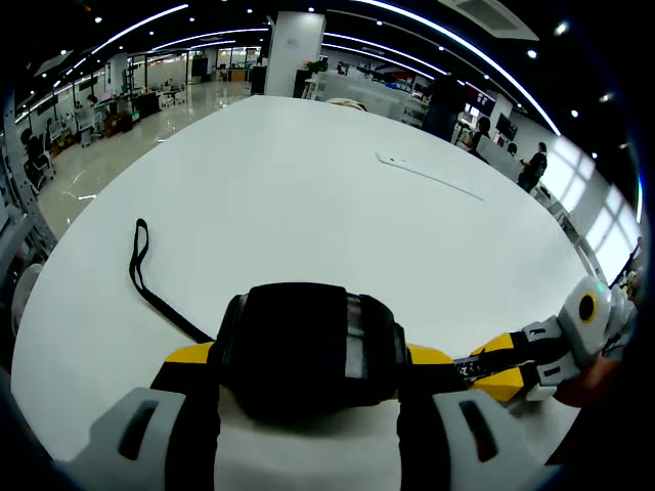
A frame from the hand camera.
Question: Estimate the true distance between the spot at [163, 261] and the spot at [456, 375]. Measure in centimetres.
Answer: ~21.8 cm

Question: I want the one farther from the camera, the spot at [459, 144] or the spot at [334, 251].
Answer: the spot at [459, 144]

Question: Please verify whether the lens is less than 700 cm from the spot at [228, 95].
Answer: yes

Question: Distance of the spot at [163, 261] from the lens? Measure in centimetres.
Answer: ~15.3 cm

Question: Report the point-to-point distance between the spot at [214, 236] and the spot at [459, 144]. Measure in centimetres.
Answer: ~379.6 cm

